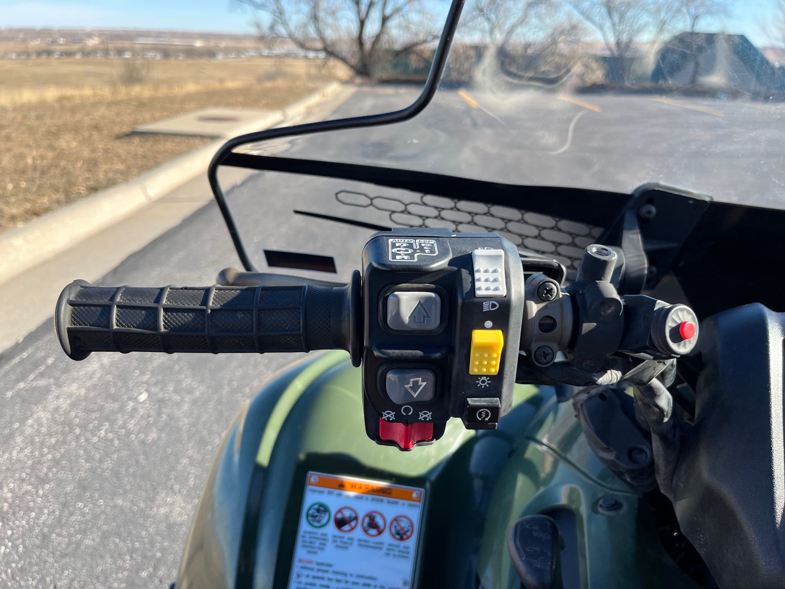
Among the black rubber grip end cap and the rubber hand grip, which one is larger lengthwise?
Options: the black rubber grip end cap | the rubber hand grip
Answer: the rubber hand grip
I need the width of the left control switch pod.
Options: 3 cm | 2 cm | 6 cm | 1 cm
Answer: 6 cm
